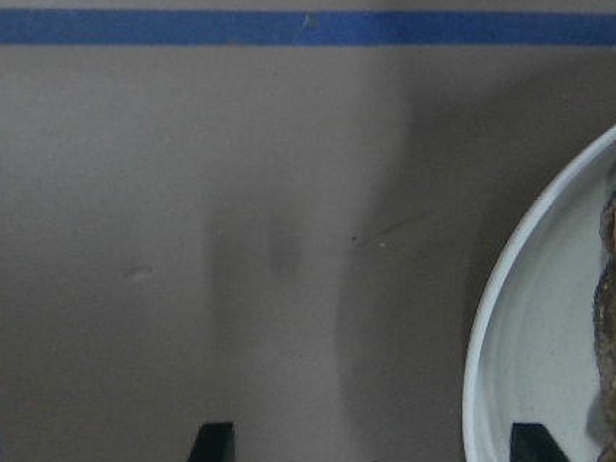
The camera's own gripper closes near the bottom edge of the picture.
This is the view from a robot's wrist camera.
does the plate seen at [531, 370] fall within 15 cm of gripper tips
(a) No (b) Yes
(b)
